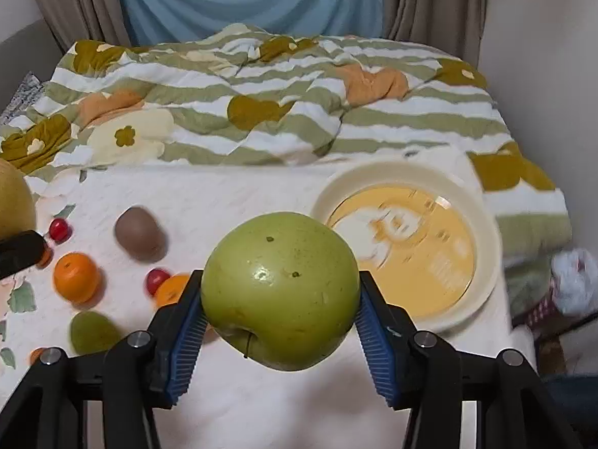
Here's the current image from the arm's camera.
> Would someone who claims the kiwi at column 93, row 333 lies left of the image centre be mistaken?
no
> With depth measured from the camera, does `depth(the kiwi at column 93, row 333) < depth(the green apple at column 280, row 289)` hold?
no
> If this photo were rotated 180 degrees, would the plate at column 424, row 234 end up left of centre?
yes
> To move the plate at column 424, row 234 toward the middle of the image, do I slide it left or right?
left
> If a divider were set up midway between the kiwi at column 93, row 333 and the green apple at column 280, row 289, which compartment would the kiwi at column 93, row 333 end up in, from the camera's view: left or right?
left
